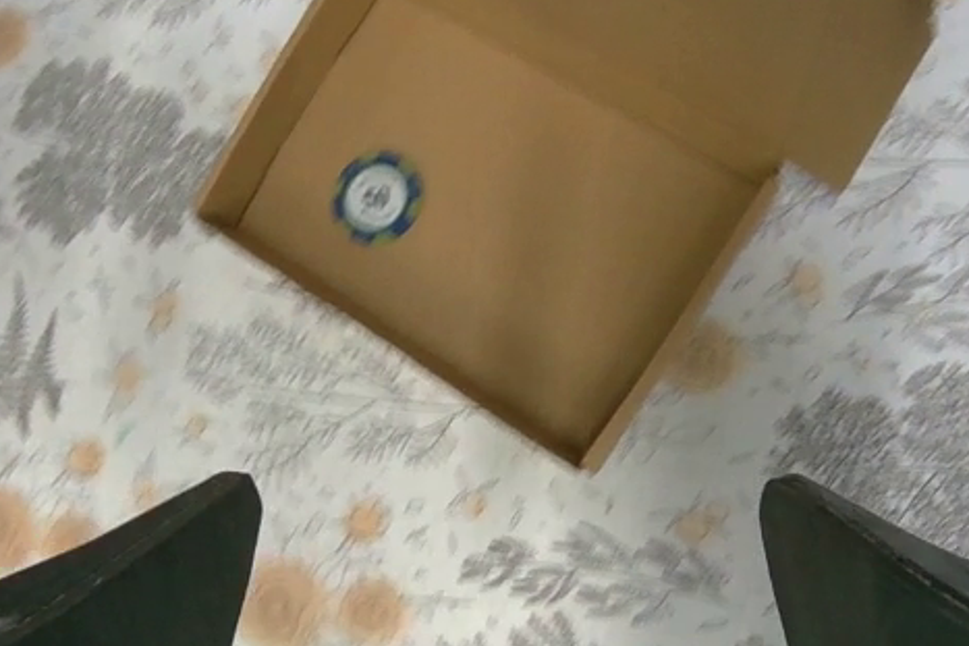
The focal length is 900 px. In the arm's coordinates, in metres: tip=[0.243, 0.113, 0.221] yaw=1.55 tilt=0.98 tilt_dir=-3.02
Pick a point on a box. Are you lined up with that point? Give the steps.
Box: pixel (592, 36)
Spot straight below the gripper: (626, 468)
Offset right in the picture ≈ -0.004 m
Offset up in the picture ≈ 0.158 m
Picture right, in the arm's axes = (cos(yaw), sin(yaw)) = (cos(1.55), sin(1.55)) = (0.021, 1.000)
Picture up, in the arm's axes = (-sin(yaw), cos(yaw)) = (-1.000, 0.021)
Move = offset right * picture right + offset up * picture up = -0.004 * (0.021, 1.000) + 0.158 * (-1.000, 0.021) = (-0.158, -0.001) m
Goal = tip + move = (0.243, 0.113) + (-0.158, -0.001) = (0.085, 0.112) m
Length of the move = sqrt((-0.158)^2 + (-0.001)^2) = 0.158 m
Lined up (within 0.02 m)? 0.158 >= 0.02, so no
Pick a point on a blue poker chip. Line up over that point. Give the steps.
Blue poker chip: pixel (378, 192)
Spot straight below the gripper: (626, 468)
Offset right in the picture ≈ -0.104 m
Offset up in the picture ≈ 0.120 m
Picture right, in the arm's axes = (cos(yaw), sin(yaw)) = (cos(1.55), sin(1.55)) = (0.021, 1.000)
Picture up, in the arm's axes = (-sin(yaw), cos(yaw)) = (-1.000, 0.021)
Move = offset right * picture right + offset up * picture up = -0.104 * (0.021, 1.000) + 0.120 * (-1.000, 0.021) = (-0.122, -0.101) m
Goal = tip + move = (0.243, 0.113) + (-0.122, -0.101) = (0.121, 0.012) m
Length of the move = sqrt((-0.122)^2 + (-0.101)^2) = 0.158 m
Lined up before moving (within 0.02 m)? 0.158 >= 0.02, so no
